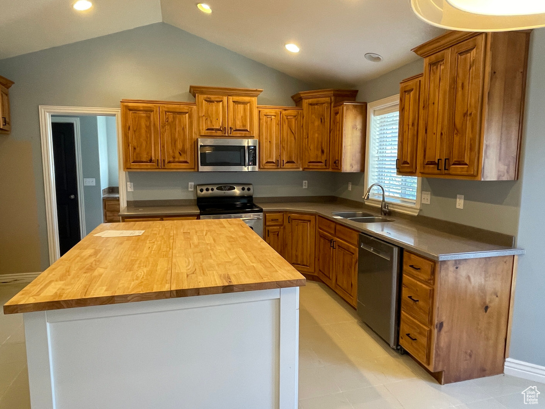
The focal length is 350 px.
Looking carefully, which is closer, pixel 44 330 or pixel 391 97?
pixel 44 330

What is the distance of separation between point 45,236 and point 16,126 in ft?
4.19

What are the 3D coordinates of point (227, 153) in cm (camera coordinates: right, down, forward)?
(-52, -60, 402)

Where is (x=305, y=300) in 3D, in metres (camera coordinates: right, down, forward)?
(0.34, 0.98, 3.53)

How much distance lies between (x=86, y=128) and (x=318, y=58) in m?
3.91

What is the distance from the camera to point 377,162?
12.6 feet

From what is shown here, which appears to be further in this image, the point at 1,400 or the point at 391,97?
the point at 391,97

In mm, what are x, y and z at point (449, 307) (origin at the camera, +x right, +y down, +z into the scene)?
(1100, 640, 2146)

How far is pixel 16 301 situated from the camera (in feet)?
4.04

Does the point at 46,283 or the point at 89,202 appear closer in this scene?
the point at 46,283

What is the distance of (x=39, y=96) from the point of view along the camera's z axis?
12.6ft

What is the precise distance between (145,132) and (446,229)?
3166 mm

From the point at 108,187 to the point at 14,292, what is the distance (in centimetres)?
282

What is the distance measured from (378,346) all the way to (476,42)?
2188mm

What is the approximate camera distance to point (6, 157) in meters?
3.85

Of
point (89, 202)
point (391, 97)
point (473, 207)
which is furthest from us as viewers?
point (89, 202)

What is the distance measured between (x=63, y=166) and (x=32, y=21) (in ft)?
9.12

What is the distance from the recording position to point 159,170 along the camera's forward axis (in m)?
3.92

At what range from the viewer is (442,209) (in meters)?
2.83

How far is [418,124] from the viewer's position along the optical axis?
2.63m

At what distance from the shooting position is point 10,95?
3.79m

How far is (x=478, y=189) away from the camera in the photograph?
2.46m

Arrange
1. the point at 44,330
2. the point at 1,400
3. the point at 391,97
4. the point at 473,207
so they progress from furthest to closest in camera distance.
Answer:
the point at 391,97 → the point at 473,207 → the point at 1,400 → the point at 44,330
